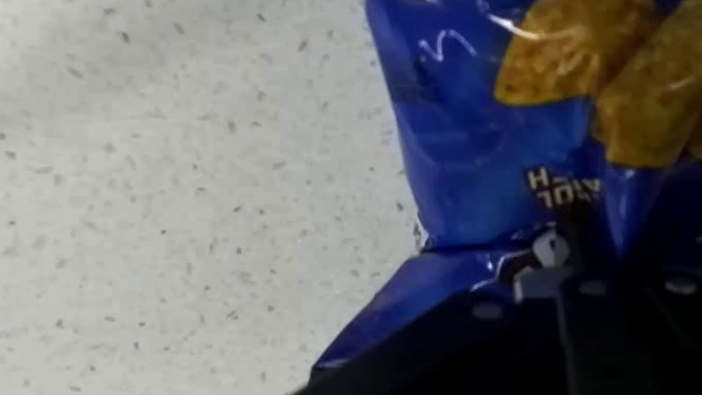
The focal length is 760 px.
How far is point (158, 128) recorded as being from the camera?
216mm

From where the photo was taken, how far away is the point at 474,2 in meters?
0.139

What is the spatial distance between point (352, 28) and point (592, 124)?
0.081 m

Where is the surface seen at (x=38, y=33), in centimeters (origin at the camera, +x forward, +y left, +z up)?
(20.7, 7.9, 4.2)

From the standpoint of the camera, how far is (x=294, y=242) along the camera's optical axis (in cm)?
22.9

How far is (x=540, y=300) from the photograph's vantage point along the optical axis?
120 mm

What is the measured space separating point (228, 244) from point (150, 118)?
4.3 cm

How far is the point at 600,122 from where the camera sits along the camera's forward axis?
13.1 centimetres

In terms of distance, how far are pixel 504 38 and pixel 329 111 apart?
0.078 metres

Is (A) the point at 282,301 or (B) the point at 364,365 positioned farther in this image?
(A) the point at 282,301

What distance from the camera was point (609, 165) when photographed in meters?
0.133

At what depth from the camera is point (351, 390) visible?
0.103 m

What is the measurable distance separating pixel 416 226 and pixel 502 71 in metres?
0.086

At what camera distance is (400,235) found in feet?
0.735

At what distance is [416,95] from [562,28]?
0.035m

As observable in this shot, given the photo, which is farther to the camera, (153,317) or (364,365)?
(153,317)

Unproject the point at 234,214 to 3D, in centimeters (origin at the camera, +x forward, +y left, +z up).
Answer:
(22.7, 3.3, -0.5)

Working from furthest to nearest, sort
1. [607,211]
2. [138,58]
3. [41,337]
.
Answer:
[41,337]
[138,58]
[607,211]

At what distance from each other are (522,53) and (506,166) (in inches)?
0.94

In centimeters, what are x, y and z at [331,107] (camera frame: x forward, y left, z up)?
(20.7, 0.5, 2.4)

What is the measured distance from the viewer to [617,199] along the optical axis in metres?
0.134

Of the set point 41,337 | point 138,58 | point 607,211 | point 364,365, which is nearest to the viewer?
point 364,365

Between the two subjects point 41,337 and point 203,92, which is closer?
point 203,92
